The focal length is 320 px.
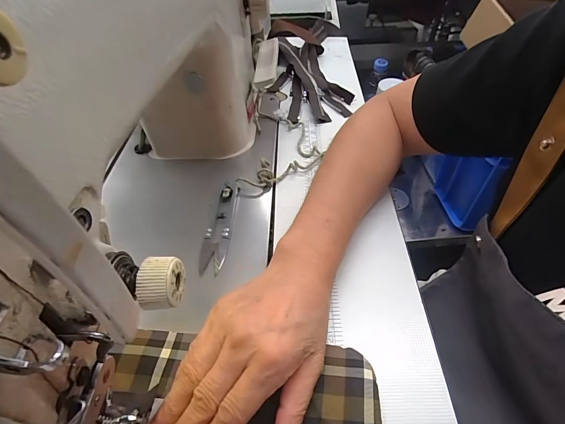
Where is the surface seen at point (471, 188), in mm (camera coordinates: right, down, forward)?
(329, -40, 537)

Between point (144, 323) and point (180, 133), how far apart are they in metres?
0.202

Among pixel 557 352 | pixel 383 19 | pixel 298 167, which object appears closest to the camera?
pixel 557 352

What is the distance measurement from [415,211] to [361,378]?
505 millimetres

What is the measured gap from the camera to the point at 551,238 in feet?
0.638

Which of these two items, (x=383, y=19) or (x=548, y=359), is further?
(x=383, y=19)

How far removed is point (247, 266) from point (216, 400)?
0.110 meters

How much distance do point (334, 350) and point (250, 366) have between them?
7.2cm

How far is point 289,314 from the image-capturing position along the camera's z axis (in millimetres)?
196

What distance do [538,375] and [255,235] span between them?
0.223 m

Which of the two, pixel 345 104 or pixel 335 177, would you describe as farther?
pixel 345 104

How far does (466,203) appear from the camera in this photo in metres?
0.562

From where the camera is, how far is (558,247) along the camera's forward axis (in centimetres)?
19.0

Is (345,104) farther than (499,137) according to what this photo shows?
Yes

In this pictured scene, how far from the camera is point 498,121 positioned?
0.763ft

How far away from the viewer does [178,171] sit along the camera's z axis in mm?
352

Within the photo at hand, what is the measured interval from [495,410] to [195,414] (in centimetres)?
21.8

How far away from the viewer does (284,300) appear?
8.03 inches

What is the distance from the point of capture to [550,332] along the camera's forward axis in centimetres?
16.5

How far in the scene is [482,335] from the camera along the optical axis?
0.251 metres

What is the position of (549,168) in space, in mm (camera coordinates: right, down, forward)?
(174, -28, 197)

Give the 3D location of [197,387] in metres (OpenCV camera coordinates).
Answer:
(-0.049, 0.102, 0.189)

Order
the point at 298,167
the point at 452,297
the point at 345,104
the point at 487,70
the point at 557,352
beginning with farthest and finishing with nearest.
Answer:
the point at 345,104, the point at 298,167, the point at 452,297, the point at 487,70, the point at 557,352
